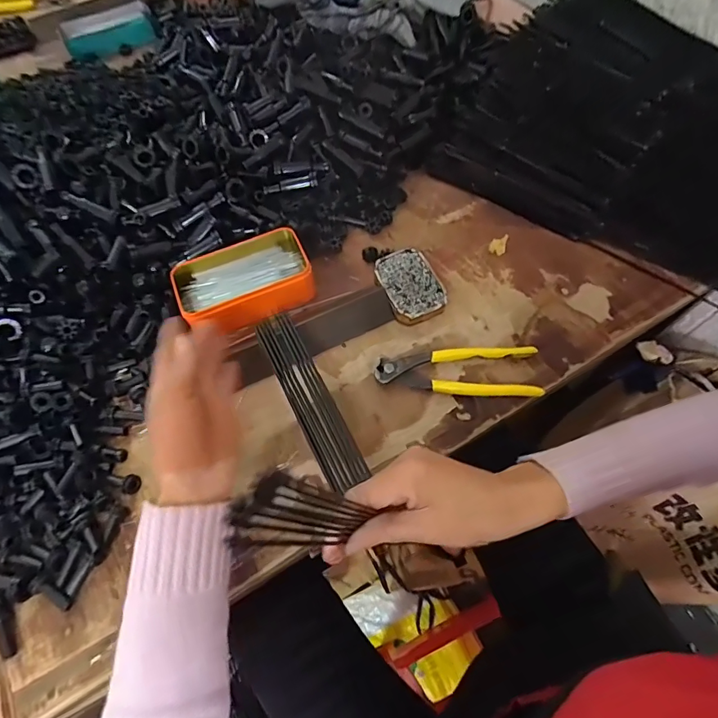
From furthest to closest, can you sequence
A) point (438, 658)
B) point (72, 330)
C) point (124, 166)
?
point (438, 658)
point (124, 166)
point (72, 330)

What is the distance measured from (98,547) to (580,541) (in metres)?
0.50

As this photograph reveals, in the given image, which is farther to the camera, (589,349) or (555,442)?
(555,442)

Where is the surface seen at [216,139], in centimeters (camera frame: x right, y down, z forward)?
(-17.6, -27.2, 53.0)

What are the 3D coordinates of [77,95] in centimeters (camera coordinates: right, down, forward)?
(-38.5, -36.0, 58.8)

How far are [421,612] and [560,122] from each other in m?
0.98

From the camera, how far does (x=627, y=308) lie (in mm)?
467

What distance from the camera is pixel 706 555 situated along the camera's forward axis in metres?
0.65

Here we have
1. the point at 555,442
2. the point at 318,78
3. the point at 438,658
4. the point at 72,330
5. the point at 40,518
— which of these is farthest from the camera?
the point at 438,658

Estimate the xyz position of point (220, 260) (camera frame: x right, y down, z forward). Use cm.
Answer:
(-15.8, -11.3, 49.2)

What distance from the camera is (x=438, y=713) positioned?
0.47 metres

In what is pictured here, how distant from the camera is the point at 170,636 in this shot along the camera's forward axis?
0.28m

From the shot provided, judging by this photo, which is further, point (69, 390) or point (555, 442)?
point (555, 442)

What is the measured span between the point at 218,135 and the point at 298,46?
0.20 m

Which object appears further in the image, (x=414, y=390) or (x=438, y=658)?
(x=438, y=658)

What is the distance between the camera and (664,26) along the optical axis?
1.577ft

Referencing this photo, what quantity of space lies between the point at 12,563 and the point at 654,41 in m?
0.83

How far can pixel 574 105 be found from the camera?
51.0cm

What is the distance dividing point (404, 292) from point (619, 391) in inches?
17.66

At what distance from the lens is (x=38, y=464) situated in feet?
1.29

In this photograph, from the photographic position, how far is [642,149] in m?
0.48

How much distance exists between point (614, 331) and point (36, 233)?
631 mm

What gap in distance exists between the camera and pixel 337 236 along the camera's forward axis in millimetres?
529
